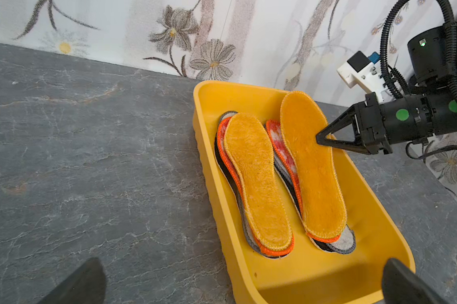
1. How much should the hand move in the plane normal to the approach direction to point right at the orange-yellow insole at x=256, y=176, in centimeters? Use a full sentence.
To line the gripper up with the orange-yellow insole at x=256, y=176 in its own frame, it should move 1.5 cm right and 14.7 cm down.
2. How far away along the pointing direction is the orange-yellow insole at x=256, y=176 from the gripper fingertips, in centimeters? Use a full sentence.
The axial distance from the jaws to the orange-yellow insole at x=256, y=176 is 24.1 cm.
